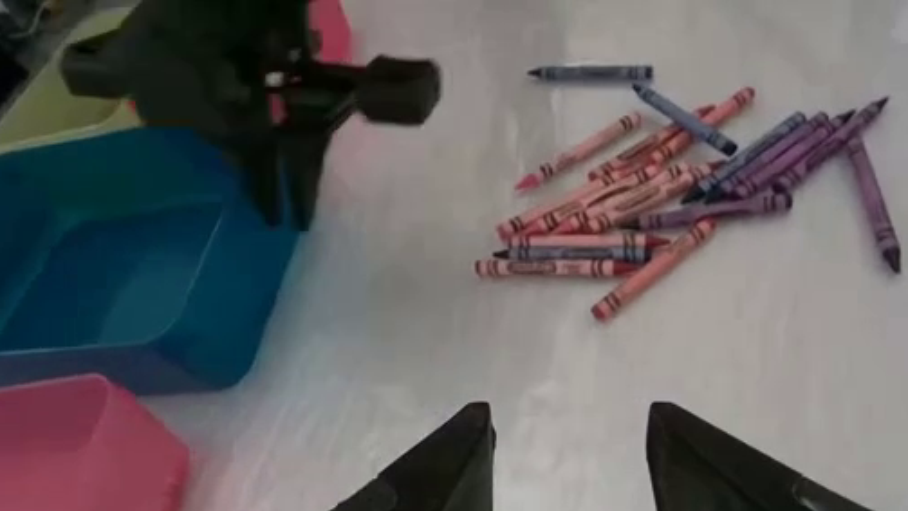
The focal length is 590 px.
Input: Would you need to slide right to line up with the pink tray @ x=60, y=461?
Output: no
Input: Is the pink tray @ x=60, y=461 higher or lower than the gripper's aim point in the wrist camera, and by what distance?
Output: down: 0.133 m
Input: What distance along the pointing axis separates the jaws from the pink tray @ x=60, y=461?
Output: 0.197 m
